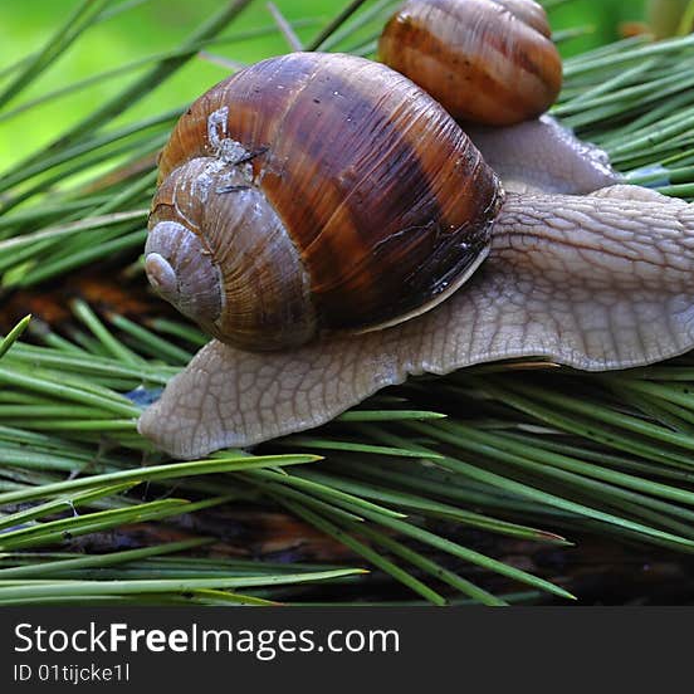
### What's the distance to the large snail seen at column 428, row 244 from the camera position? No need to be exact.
190 millimetres

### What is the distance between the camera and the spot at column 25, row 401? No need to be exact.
195 millimetres

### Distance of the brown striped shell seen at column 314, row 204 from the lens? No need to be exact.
186 millimetres

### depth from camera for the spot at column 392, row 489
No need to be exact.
186 millimetres

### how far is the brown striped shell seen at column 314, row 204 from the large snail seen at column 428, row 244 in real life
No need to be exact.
14 millimetres

